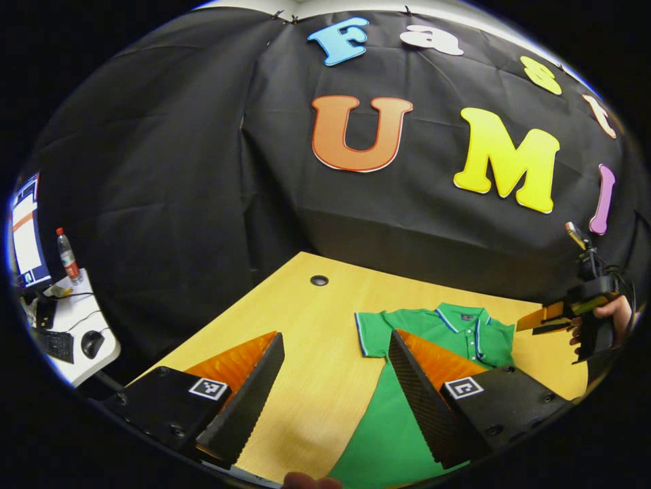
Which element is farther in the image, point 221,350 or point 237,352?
point 221,350

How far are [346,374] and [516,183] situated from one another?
67.7 cm

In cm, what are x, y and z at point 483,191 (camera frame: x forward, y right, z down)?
(46.2, 43.0, -16.8)

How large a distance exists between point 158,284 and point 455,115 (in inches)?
42.13

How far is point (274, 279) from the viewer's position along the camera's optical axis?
58.7 cm

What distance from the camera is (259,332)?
0.386m

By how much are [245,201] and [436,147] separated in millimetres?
626

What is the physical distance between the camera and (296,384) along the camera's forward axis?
0.913 ft

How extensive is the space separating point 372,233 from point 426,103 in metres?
0.487

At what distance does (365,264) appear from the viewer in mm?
688

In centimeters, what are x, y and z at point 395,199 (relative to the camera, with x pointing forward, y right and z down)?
(57.3, 19.3, -14.5)

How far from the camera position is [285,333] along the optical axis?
1.298 feet

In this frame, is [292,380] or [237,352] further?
[292,380]

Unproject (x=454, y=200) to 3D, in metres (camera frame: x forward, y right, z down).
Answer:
(0.505, 0.349, -0.138)

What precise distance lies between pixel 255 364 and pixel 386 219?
56.6cm

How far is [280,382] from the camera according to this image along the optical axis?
0.278 meters

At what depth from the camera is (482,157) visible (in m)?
0.433

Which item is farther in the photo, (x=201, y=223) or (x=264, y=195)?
(x=264, y=195)

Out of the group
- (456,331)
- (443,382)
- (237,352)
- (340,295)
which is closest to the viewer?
(443,382)

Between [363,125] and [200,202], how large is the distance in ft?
1.804

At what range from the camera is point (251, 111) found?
566 mm

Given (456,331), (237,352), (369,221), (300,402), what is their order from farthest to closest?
1. (369,221)
2. (456,331)
3. (300,402)
4. (237,352)

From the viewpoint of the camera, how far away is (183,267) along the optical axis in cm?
59.8
